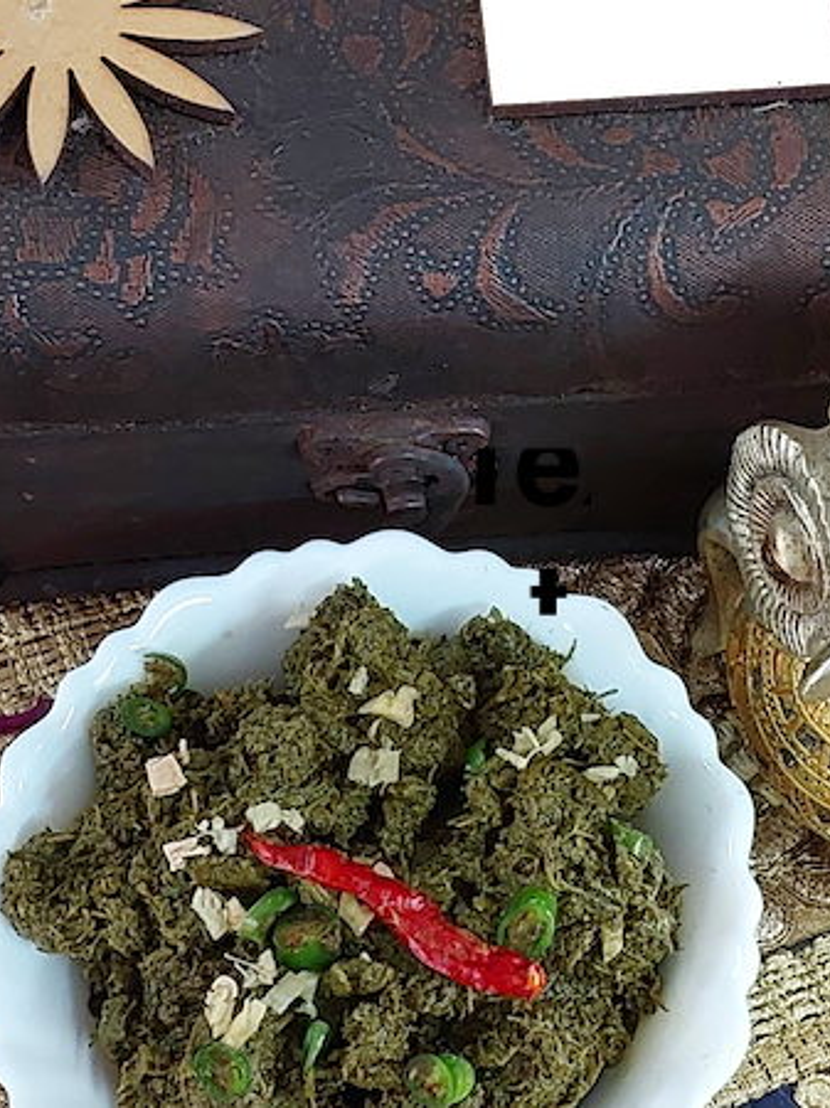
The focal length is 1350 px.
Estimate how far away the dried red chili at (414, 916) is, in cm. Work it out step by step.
Edge pixels: (249, 832), (529, 1000)
Physical size ≈ 6.0 cm
Apparent size = √((529 - 249)² + (1000 - 832)²) = 327 px
Depth = focal length · physical size / apparent size = 1350 · 6.0 / 327 = 24.8 cm
